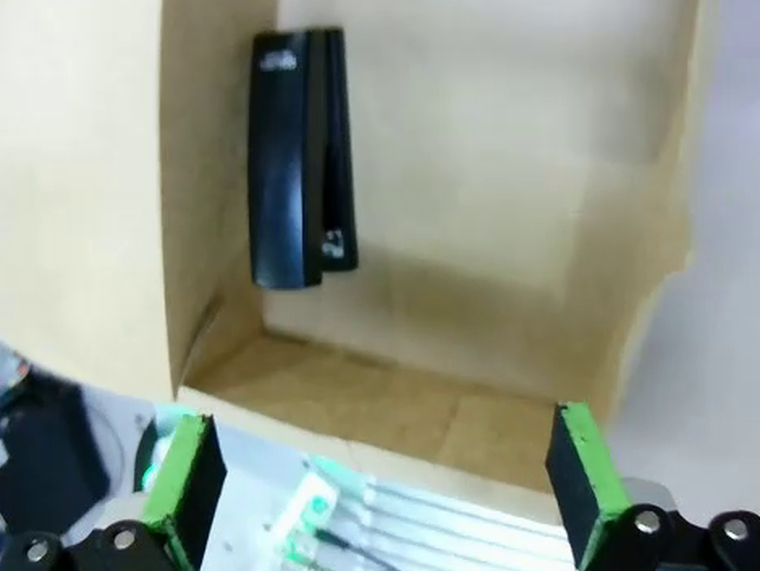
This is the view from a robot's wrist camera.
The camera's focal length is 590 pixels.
how long is the black stapler @ [301, 160]
Answer in cm. Round it. Just the number.
Answer: 11
